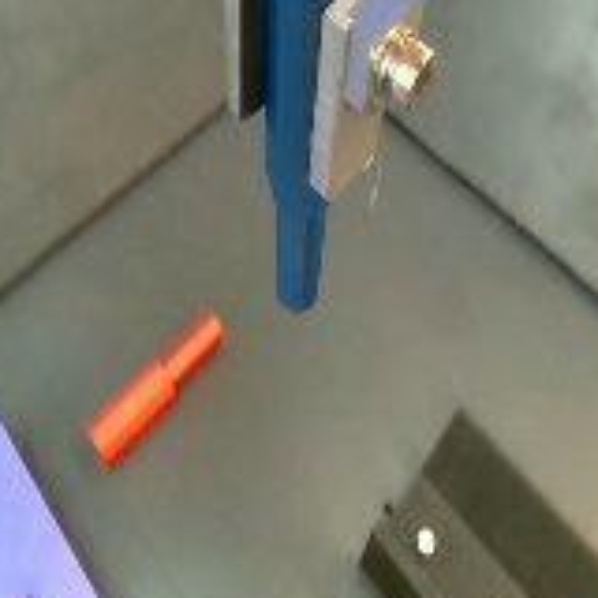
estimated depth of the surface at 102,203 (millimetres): 448
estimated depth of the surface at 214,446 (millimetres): 381
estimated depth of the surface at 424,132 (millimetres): 500
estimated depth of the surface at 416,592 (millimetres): 310
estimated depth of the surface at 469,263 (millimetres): 454
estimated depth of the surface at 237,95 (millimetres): 144
